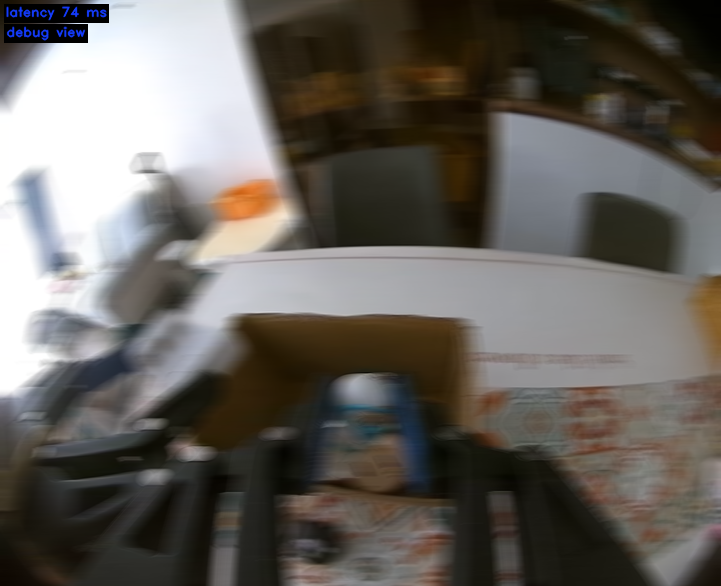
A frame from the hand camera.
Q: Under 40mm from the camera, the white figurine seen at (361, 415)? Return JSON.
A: {"estimate": false}
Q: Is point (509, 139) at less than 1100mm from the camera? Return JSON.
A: {"estimate": true}
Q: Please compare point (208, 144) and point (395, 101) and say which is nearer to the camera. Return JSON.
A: {"estimate": "point (395, 101)"}
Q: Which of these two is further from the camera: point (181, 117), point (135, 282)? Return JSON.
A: {"estimate": "point (135, 282)"}
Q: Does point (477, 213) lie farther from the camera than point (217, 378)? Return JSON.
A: {"estimate": true}
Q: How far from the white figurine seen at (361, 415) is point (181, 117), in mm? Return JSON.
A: {"estimate_mm": 1976}
